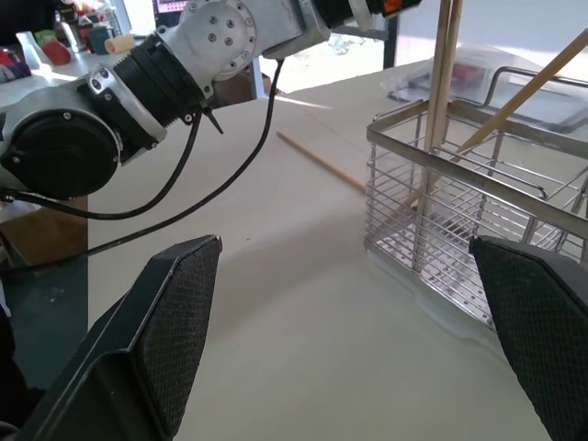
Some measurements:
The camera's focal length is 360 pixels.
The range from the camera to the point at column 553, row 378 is 6.8 cm.
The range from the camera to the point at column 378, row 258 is 36.4 cm.
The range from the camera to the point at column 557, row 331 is 6.7 cm.
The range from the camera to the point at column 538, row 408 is 7.2 cm.
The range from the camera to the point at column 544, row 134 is 24.8 cm.
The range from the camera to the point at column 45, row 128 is 20.9 cm.
